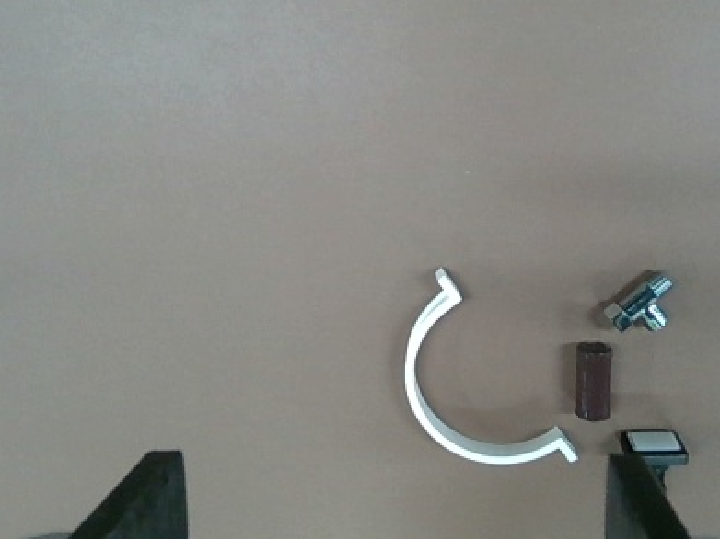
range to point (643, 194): 22 inches.
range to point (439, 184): 23 inches.
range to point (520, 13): 21 inches.
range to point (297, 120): 23 inches.
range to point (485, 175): 23 inches.
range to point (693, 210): 22 inches.
